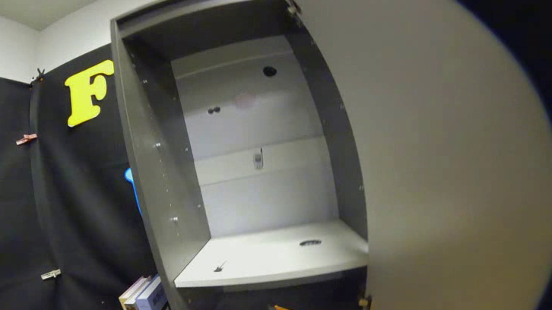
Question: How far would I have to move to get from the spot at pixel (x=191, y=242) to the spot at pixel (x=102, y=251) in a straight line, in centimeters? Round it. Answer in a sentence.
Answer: Between the spot at pixel (x=191, y=242) and the spot at pixel (x=102, y=251), the distance is 59 cm.

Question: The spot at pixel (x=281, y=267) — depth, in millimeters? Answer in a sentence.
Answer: The spot at pixel (x=281, y=267) is at a depth of 342 mm.

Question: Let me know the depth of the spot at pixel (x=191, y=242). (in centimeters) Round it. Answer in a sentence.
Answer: The depth of the spot at pixel (x=191, y=242) is 45 cm.

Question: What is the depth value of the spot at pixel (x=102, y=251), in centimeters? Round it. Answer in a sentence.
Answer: The spot at pixel (x=102, y=251) has a depth from the camera of 69 cm.

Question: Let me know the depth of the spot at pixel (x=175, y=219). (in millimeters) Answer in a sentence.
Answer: The spot at pixel (x=175, y=219) has a depth from the camera of 408 mm.

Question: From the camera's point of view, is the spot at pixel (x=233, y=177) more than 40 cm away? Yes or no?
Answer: yes

